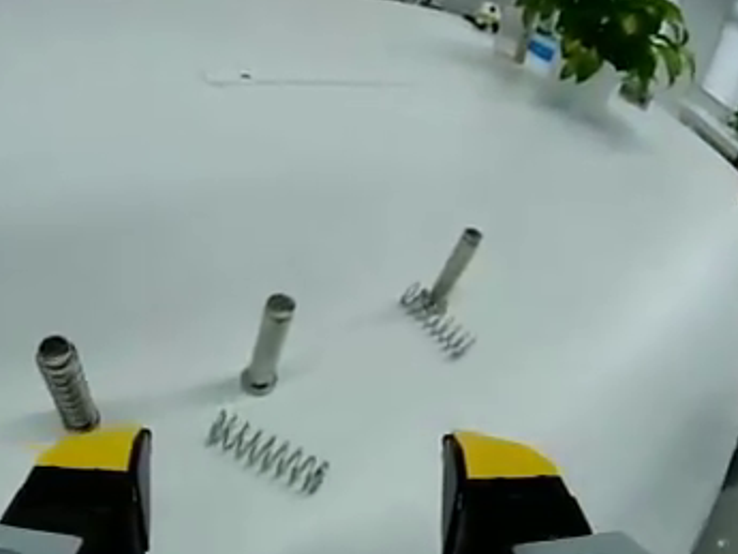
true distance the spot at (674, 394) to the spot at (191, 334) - 14in
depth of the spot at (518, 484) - 3in
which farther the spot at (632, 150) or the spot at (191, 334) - the spot at (632, 150)
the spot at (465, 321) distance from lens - 11in
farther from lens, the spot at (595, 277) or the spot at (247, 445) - the spot at (595, 277)
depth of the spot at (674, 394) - 12in
